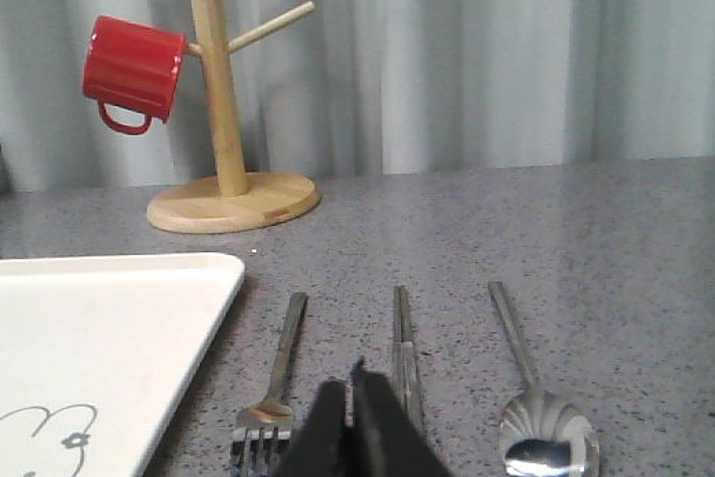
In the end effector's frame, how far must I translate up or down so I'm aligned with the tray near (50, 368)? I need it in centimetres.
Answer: 11 centimetres down
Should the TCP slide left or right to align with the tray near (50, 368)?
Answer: left
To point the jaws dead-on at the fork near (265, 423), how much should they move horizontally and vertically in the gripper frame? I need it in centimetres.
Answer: 3 centimetres to the left / 9 centimetres down
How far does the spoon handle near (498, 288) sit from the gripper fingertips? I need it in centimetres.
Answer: 30 centimetres
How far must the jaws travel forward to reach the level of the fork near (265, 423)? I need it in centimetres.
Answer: 13 centimetres
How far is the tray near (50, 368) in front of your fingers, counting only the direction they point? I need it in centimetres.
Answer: 21 centimetres
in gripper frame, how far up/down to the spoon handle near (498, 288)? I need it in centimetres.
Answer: 10 centimetres down
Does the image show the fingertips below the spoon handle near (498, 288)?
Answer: yes
